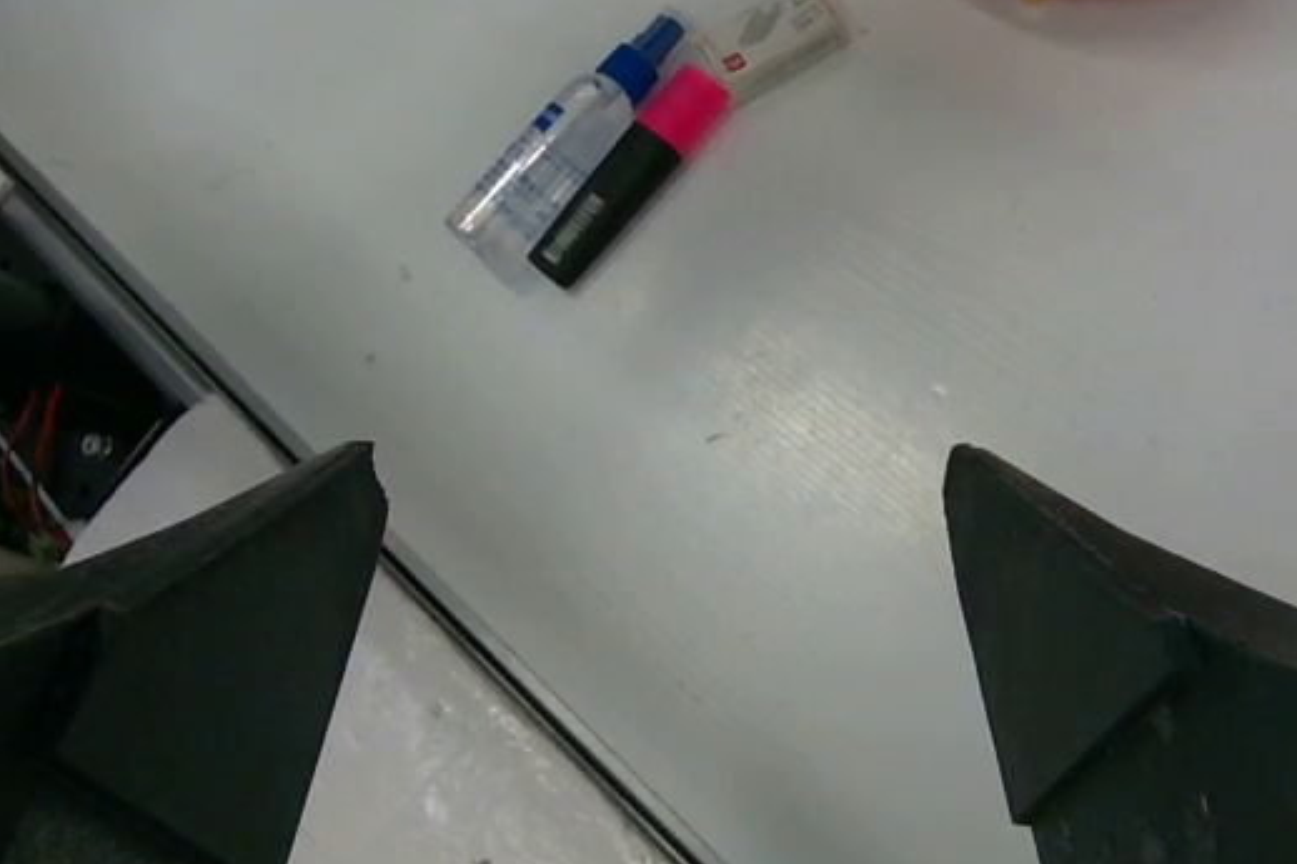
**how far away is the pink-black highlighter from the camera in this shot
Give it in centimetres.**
40.1

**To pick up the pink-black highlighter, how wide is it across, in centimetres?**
2.5

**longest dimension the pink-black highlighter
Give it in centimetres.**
10.5

